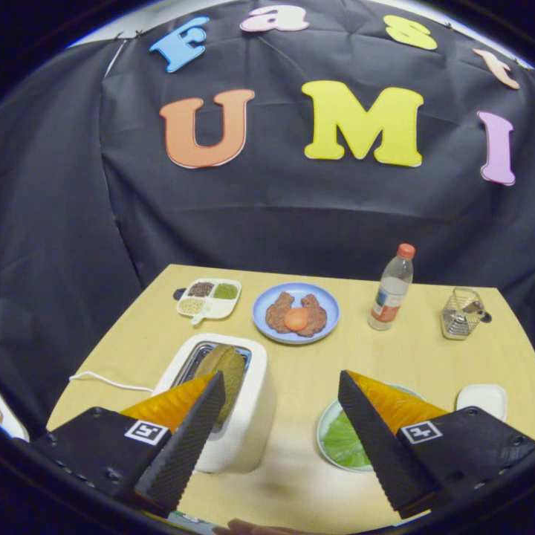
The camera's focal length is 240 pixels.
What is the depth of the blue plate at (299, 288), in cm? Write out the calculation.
True size ≈ 20.3 cm
Edge pixels: (253, 313), (339, 313)
Size in the image = 339 − 253 = 86 px
Depth = focal length × true size / size in the image = 240 × 20.3 / 86 = 56.7 cm
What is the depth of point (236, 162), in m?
0.64
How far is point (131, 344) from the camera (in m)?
0.46
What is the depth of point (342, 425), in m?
0.30
